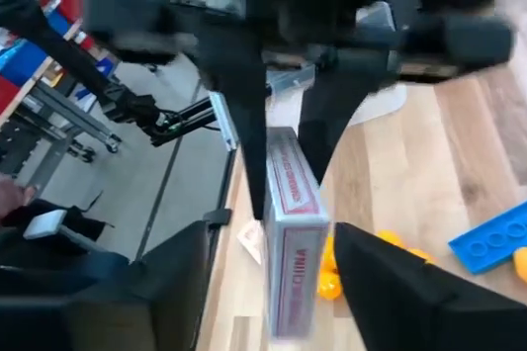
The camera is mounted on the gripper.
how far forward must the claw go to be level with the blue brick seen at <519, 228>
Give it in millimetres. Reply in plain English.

Looking down the gripper's axis, the fingertips are behind the blue brick seen at <519, 228> by 138 millimetres.

